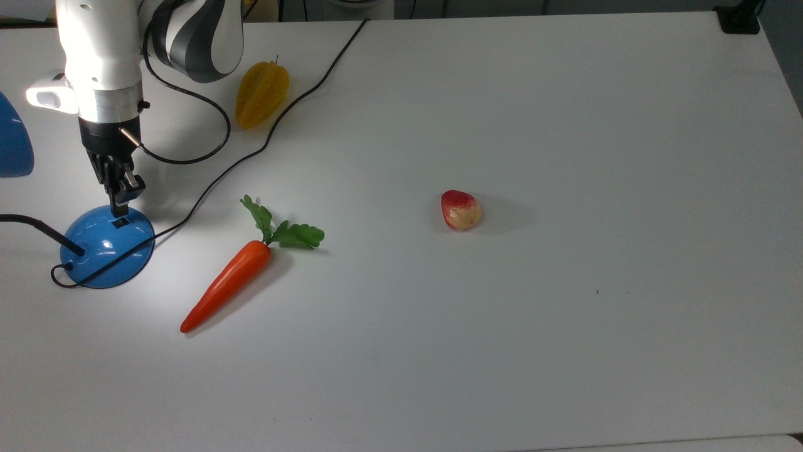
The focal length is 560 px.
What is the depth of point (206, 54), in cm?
69.6
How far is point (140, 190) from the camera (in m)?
0.789
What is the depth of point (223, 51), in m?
0.707
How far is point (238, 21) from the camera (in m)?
0.721
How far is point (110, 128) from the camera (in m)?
0.730
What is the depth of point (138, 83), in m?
0.717
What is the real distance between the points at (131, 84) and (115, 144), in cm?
8.9
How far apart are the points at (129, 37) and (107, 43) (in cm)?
2.7
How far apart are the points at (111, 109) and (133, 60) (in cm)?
6.7
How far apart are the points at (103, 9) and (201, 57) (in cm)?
11.4
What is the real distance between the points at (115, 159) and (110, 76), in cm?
13.1
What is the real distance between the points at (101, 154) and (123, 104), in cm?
8.6
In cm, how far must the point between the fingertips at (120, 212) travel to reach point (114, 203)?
3.0
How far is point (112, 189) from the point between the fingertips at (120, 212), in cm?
6.4
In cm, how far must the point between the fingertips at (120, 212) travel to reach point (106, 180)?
6.6
